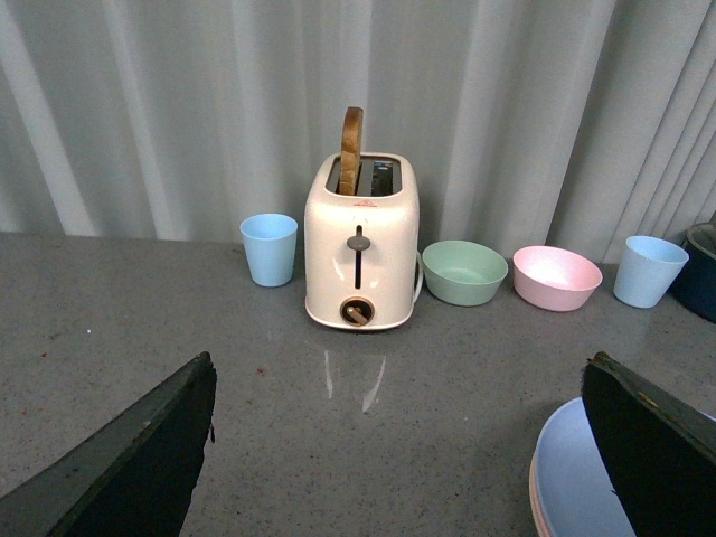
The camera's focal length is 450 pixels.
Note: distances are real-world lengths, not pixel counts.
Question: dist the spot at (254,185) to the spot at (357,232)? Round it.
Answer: 28cm

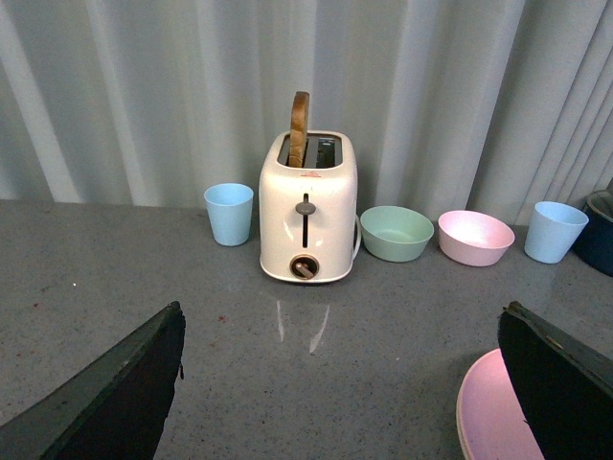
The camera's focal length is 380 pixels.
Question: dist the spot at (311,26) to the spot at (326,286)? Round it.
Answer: 39cm

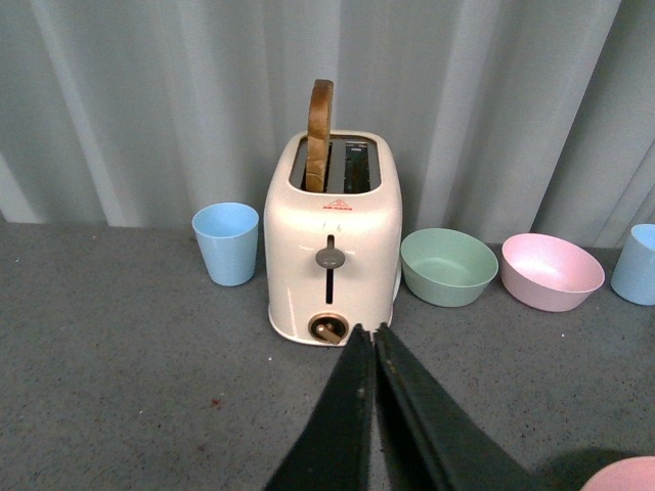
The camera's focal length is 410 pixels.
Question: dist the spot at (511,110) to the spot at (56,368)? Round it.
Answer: 60cm

